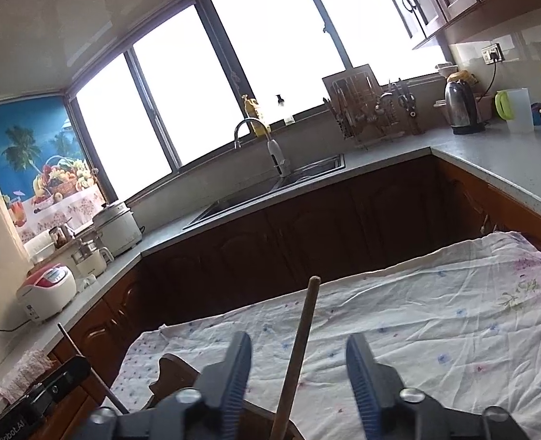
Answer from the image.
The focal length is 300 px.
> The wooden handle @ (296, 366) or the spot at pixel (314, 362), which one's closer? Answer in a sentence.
Checking the spot at pixel (314, 362) against the wooden handle @ (296, 366), the one with less depth is the wooden handle @ (296, 366).
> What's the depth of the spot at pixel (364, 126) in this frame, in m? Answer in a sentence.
The distance between the lens and the spot at pixel (364, 126) is 1.387m.
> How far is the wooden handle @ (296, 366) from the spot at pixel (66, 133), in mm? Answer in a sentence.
The estimated distance from the spot at pixel (66, 133) to the wooden handle @ (296, 366) is 2553mm.
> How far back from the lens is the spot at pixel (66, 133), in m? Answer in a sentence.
The range from the camera to the spot at pixel (66, 133) is 1.901m.
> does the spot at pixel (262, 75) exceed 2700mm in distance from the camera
No
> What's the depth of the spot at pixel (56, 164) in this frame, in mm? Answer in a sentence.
The distance between the lens and the spot at pixel (56, 164) is 1753mm.
